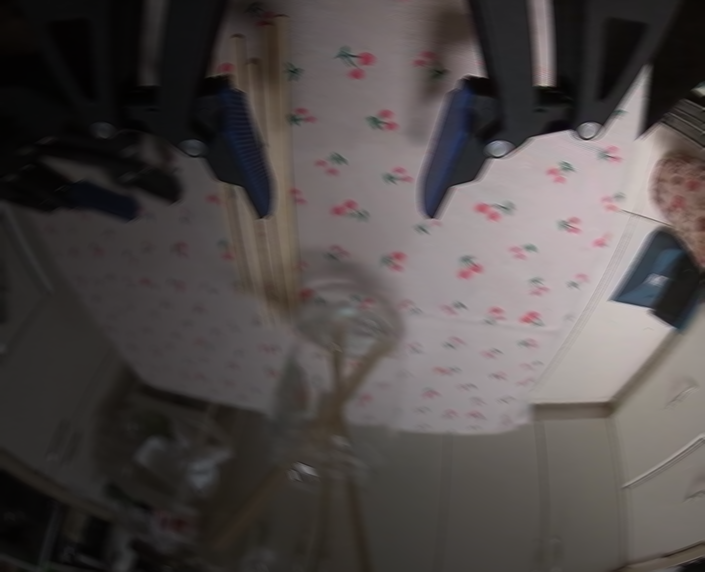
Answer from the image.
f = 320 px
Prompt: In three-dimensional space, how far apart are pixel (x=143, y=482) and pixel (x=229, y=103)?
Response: about 40.3 inches

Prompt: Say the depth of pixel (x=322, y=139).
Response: about 5.9 inches

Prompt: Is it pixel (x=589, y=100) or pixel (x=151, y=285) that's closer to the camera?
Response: pixel (x=589, y=100)

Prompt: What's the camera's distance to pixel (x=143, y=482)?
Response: about 25.9 inches

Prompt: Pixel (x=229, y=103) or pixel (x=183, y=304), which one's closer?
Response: pixel (x=229, y=103)

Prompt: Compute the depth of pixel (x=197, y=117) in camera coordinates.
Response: about 2.6 inches

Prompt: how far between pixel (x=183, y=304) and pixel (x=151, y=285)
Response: about 1.4 inches

